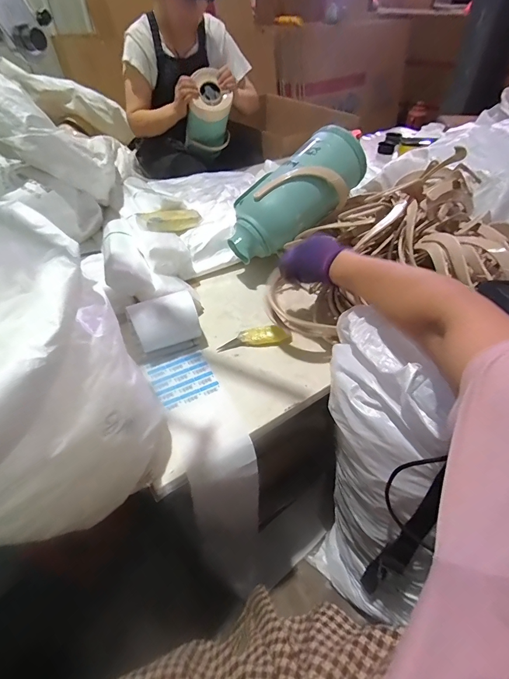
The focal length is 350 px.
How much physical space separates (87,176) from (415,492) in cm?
89.9

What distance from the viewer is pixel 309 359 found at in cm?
67.3

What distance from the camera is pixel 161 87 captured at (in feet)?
4.268

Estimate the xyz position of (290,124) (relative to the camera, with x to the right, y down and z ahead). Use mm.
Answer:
(188, -1124, 1838)

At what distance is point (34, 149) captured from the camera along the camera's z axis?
2.298ft

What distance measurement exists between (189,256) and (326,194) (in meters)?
0.335

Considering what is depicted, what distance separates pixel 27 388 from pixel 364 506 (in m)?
0.525

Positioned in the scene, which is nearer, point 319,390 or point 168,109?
point 319,390

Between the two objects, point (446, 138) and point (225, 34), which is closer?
point (446, 138)

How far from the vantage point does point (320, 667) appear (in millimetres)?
356

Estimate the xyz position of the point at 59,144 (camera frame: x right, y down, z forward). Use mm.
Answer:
(-399, -398, 719)

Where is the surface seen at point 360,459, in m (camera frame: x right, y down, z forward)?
(0.163, 0.184, 0.540)

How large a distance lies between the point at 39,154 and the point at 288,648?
3.013 ft

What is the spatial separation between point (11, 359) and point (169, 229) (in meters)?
0.579

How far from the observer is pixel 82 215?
0.844 metres

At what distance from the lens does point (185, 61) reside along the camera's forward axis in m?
1.268

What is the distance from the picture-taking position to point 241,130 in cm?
146.2

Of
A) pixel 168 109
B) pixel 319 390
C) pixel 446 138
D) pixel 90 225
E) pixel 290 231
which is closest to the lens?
pixel 319 390

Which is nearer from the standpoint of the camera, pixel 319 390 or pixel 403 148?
pixel 319 390

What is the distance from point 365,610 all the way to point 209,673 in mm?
477

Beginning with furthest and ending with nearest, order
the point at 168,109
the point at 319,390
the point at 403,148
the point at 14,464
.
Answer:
1. the point at 403,148
2. the point at 168,109
3. the point at 319,390
4. the point at 14,464

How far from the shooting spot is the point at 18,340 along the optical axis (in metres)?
0.352

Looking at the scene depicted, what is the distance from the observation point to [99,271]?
29.69 inches
